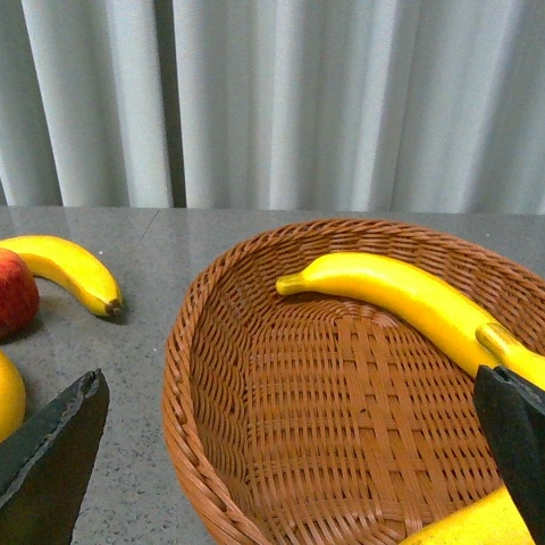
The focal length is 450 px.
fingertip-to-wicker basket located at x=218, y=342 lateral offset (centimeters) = left by 2.3
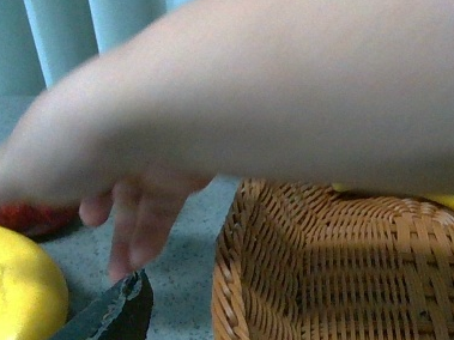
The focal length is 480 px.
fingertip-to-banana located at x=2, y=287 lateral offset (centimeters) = left by 17.4
